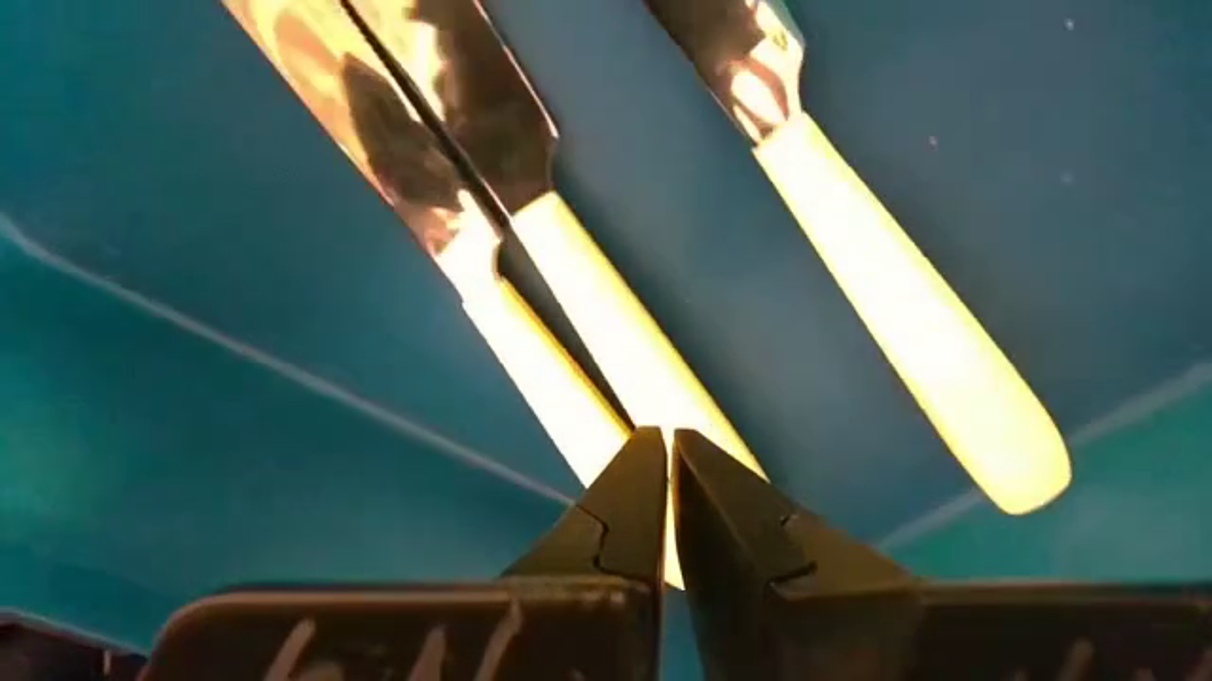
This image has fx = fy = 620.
Guess the length of the yellow handle at (974, 396). Give it in inches. Roughly is fine.
3
What is the depth value of the yellow handle at (974, 396)? Give it in inches. Roughly is fine.
4
